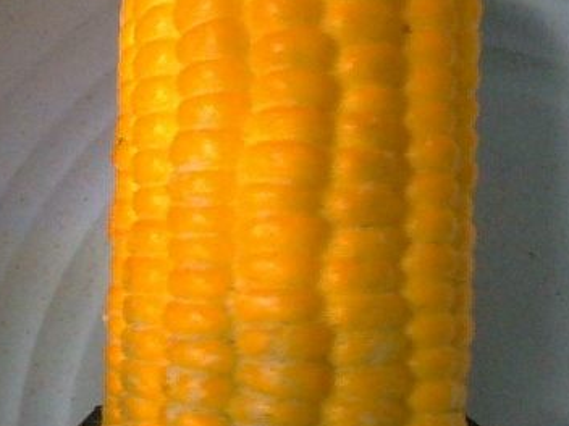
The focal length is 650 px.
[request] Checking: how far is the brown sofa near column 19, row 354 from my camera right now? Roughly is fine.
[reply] I'd need a view that shows the brown sofa, and this one doesn't.
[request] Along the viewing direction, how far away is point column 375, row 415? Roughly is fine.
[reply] 0.07 m.
